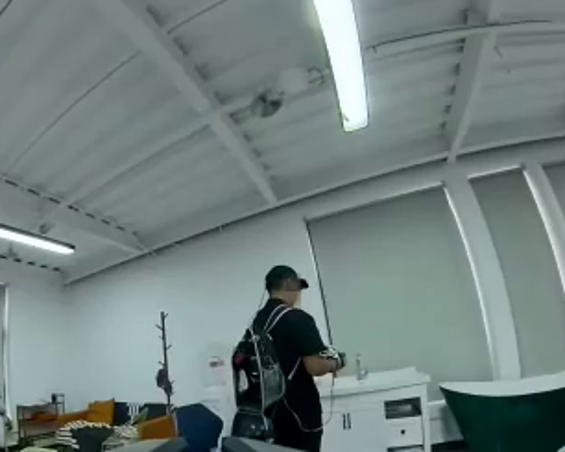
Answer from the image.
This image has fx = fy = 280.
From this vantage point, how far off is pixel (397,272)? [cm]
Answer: Roughly 280.8 centimetres.
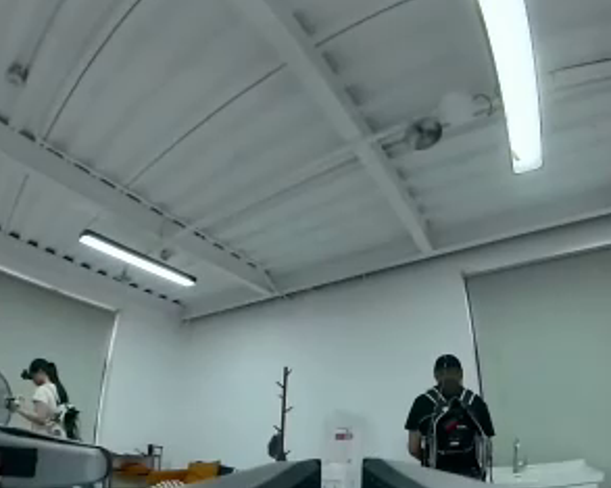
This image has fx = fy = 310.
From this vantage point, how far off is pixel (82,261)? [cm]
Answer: Roughly 352.8 centimetres.
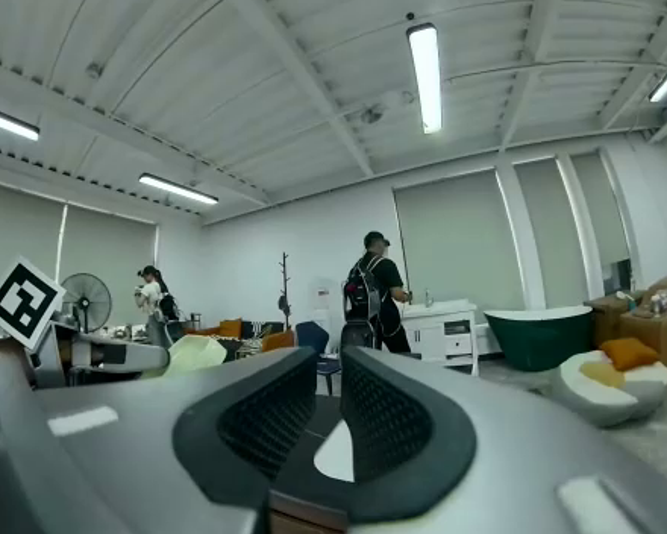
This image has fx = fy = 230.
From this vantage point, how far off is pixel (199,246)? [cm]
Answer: Roughly 442.9 centimetres.
